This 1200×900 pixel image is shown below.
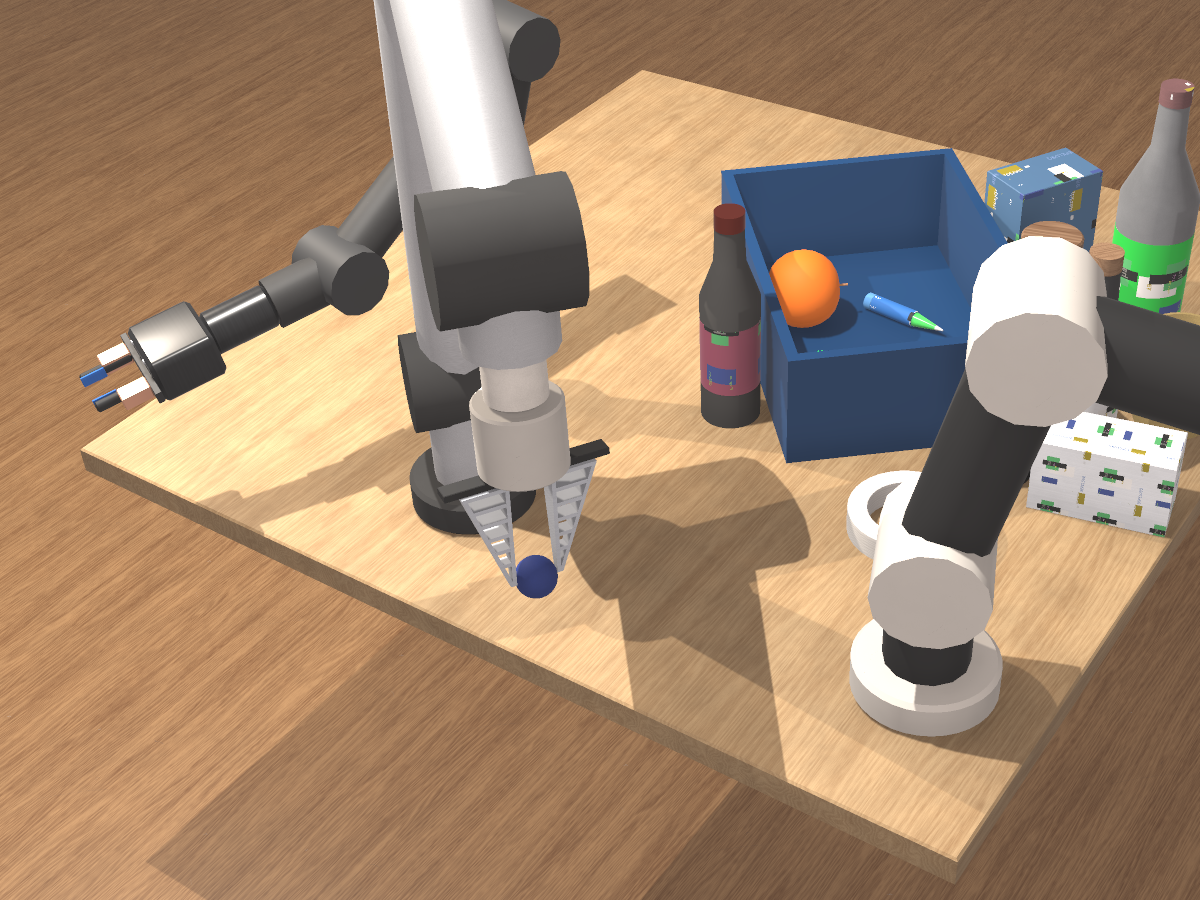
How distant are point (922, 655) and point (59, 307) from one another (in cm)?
241.8

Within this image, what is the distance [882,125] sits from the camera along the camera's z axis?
12.462ft

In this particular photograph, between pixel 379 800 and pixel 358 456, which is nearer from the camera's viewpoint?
pixel 358 456

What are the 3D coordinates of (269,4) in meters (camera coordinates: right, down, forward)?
(-0.858, -1.157, 4.513)

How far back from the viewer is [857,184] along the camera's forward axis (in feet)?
6.359

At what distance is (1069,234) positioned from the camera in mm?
1746

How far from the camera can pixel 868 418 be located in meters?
1.670

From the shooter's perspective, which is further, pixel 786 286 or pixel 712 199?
pixel 712 199

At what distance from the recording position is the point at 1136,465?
5.064ft

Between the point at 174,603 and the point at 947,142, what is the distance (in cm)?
196.8

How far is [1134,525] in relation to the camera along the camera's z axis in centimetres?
158.1

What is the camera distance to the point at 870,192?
1946mm

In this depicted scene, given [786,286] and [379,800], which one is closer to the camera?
[786,286]

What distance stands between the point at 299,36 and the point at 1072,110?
1.886m

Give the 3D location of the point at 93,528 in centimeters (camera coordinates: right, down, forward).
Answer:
(-82.1, 12.7, 281.5)

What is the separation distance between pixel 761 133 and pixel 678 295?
402mm

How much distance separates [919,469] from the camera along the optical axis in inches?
65.90
